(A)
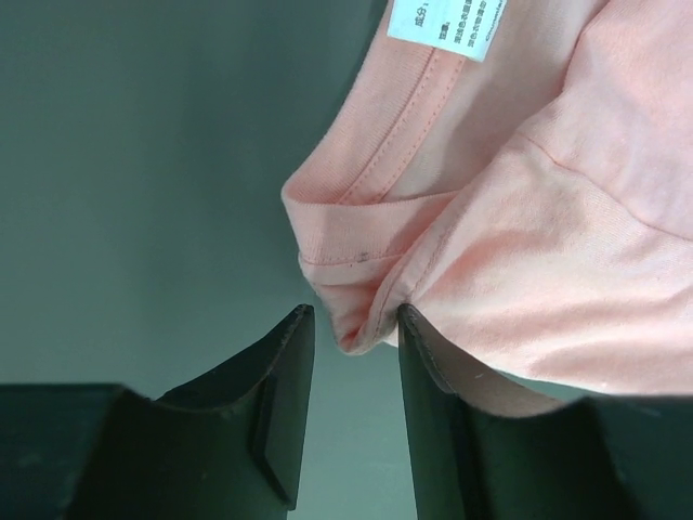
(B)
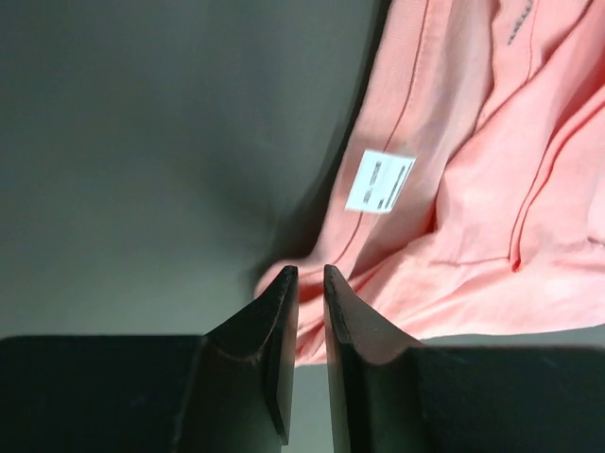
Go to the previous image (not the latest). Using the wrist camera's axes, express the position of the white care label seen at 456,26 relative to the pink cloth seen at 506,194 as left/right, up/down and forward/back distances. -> Left 0.8 inches, up 1.8 inches and back 0.7 inches
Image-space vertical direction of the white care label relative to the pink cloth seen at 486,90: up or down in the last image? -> Down
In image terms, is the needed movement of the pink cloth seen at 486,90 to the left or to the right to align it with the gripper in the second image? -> Left
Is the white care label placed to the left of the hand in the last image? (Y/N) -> N
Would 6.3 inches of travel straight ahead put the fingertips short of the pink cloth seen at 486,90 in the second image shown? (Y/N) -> N
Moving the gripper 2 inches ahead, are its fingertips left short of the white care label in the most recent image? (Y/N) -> N
